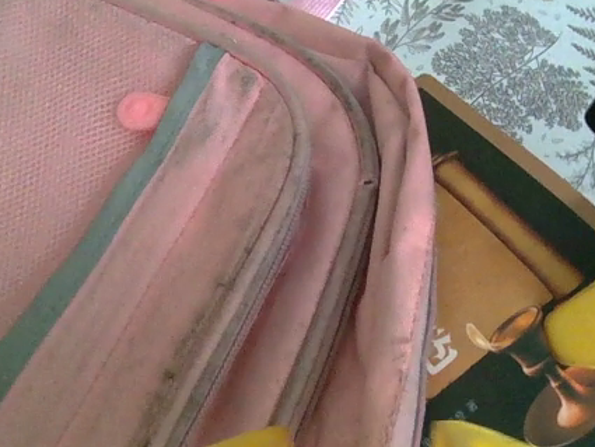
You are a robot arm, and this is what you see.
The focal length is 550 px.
From the camera's viewpoint, is point (11, 23) closer in than point (566, 84)? Answer yes or no. yes
Check: point (482, 180) nearer than 40cm to camera? Answer yes or no. yes
From where this photo was taken, how far away is point (511, 376)? Point (511, 376) sits about 17.1cm away.
What's the depth to point (109, 121)? About 19.6cm from the camera.
Please tell me the depth of point (513, 199) as seen from the camera. Close to 18.7cm.
What's the camera depth reading for point (53, 181)? Maybe 18.6cm.
